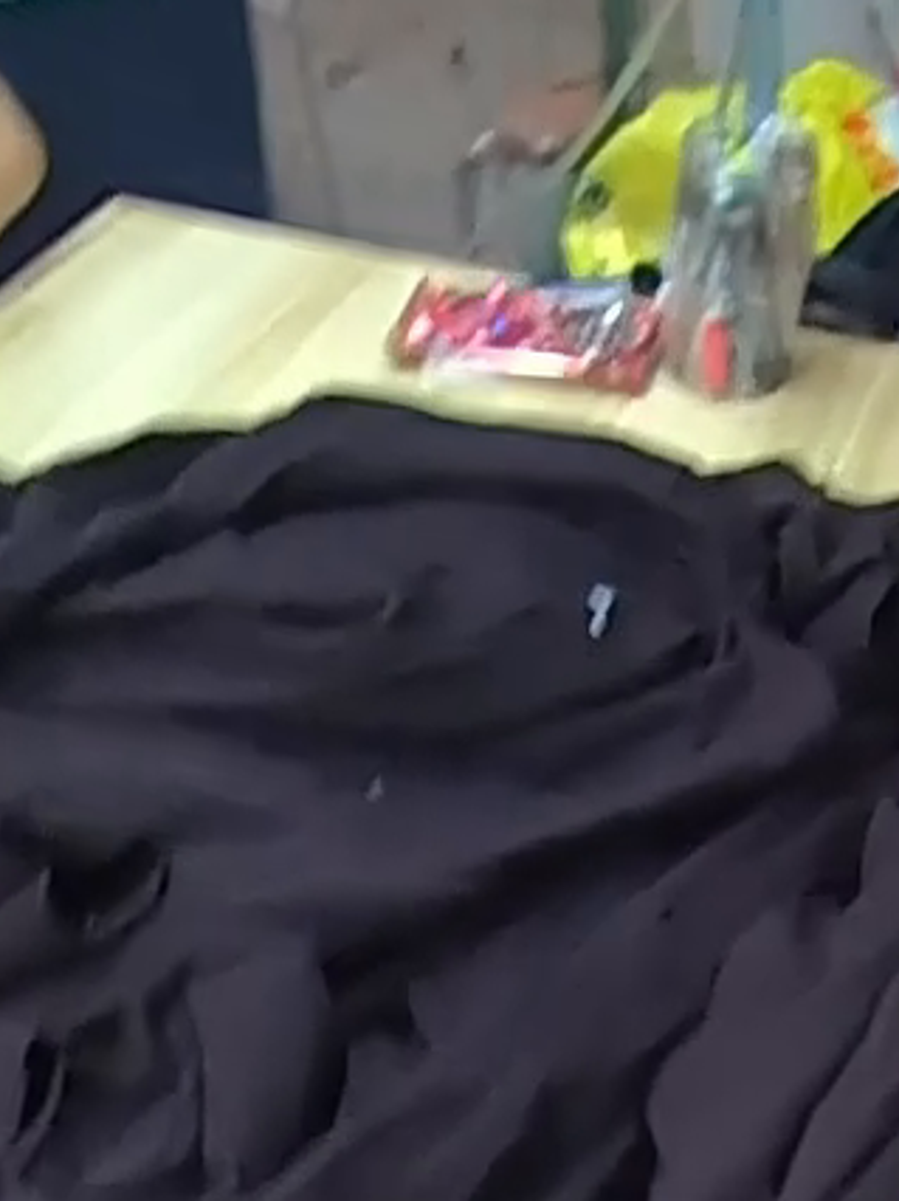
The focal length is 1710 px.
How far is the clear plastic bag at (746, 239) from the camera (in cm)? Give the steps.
Opposite edges: (776, 113), (728, 400)
Physical span ≈ 17.8 cm
Apparent span = sqrt((776 - 728)^2 + (400 - 113)^2) = 291 px
Distance from the camera = focal length * physical span / apparent span = 1710 * 17.8 / 291 = 104.6 cm
